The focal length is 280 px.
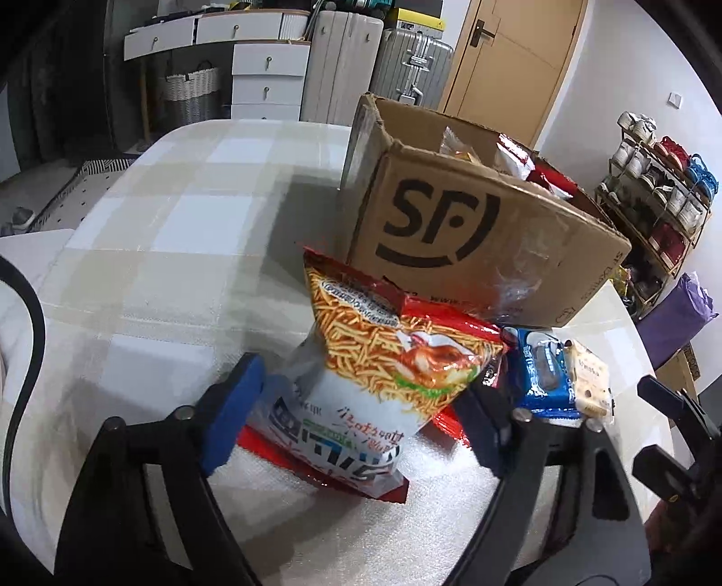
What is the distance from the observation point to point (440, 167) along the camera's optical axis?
111 mm

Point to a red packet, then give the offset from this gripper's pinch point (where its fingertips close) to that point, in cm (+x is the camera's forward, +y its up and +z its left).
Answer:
(324, 468), offset (-3.9, -3.9, 1.1)

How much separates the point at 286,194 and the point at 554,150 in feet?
7.70

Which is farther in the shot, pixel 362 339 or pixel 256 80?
pixel 256 80

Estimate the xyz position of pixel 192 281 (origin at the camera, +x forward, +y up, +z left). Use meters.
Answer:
(0.170, 0.001, 0.112)

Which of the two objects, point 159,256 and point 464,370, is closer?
point 464,370

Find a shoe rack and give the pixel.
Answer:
[654,194]

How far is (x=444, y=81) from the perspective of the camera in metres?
1.01

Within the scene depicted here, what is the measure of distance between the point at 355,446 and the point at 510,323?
0.17 m

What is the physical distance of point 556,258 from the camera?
0.14 meters

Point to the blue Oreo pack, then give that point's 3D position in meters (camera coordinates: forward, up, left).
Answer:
(542, 369), at (0.145, -0.057, -0.123)

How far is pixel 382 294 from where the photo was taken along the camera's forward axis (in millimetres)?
101

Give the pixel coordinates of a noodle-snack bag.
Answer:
(384, 360)

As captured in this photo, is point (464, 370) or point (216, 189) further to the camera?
point (216, 189)

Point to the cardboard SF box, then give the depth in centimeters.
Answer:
(473, 253), 14.4 centimeters

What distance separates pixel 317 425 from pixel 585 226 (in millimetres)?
179

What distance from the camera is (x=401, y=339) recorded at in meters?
0.09

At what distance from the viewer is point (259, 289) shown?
17.8 cm

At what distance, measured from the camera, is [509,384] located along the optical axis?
0.482 ft

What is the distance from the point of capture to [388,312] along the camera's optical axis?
0.316ft

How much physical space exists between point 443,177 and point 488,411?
0.10 m

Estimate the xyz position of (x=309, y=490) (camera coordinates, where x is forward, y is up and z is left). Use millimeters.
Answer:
(105, -100, 21)
